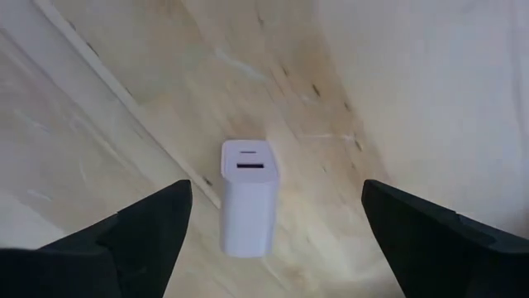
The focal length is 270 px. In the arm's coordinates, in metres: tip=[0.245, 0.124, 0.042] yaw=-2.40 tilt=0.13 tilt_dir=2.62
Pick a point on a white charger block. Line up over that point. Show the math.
White charger block: pixel (246, 199)
Spot straight below the gripper: (278, 138)
Offset right in the picture ≈ -0.018 m
Offset up in the picture ≈ -0.009 m
Picture right, in the arm's axes = (cos(yaw), sin(yaw)) = (cos(-2.40), sin(-2.40)) = (-0.737, -0.675)
Picture up, in the arm's axes = (-sin(yaw), cos(yaw)) = (0.675, -0.737)
Move = offset right × picture right + offset up × picture up = -0.018 × (-0.737, -0.675) + (-0.009) × (0.675, -0.737) = (0.007, 0.019) m
Target = tip + move = (0.245, 0.124) + (0.007, 0.019) = (0.252, 0.143) m
Distance to move = √(0.007² + 0.019²) = 0.02025 m
Lined up already (within 0.02 m)? 0.02025 ≥ 0.02, so no
